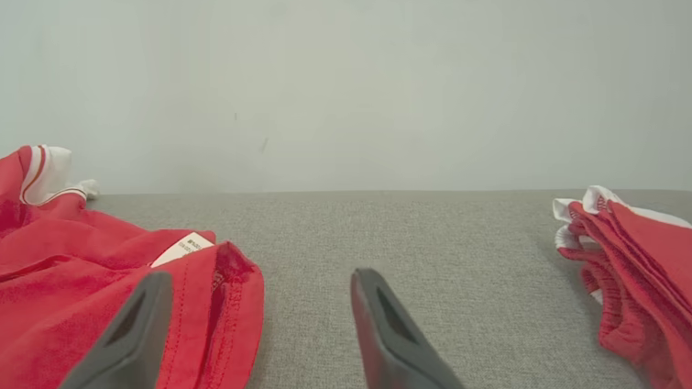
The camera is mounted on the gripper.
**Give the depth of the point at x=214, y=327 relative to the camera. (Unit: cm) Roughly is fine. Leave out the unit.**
19

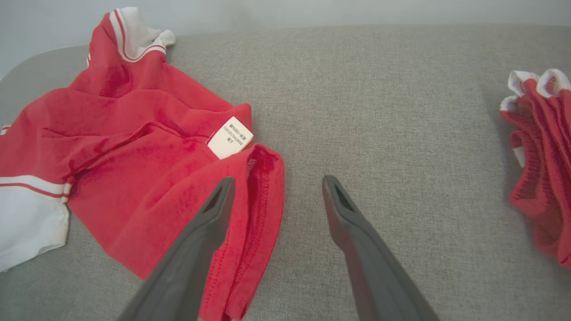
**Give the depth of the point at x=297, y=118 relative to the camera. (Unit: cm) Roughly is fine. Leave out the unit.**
21

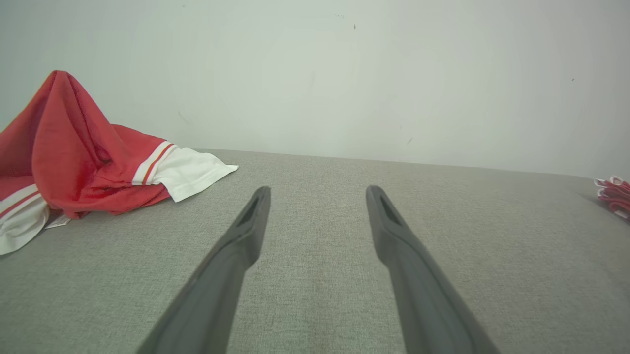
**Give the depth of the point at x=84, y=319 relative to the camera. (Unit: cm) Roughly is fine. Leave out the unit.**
18

